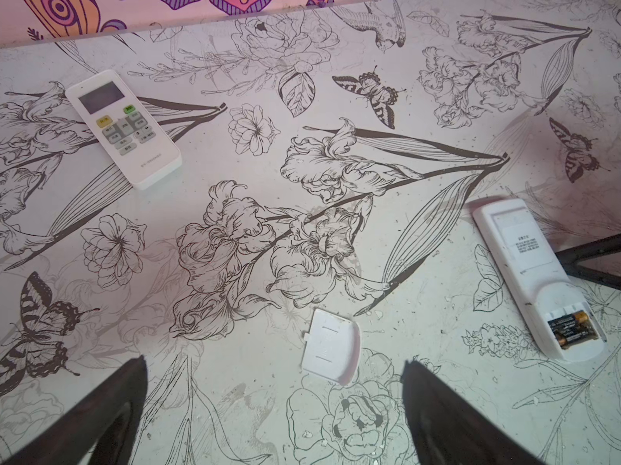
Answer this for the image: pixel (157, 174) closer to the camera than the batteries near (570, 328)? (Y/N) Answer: Y
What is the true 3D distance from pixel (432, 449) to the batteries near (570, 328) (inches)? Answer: It's about 10.6 inches.
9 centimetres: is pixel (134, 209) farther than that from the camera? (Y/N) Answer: Y
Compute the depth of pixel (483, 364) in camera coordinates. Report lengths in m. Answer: Its depth is about 0.260 metres.
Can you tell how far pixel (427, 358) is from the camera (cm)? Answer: 24.9 centimetres.
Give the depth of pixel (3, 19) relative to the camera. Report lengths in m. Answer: The camera is 0.246 metres from pixel (3, 19).
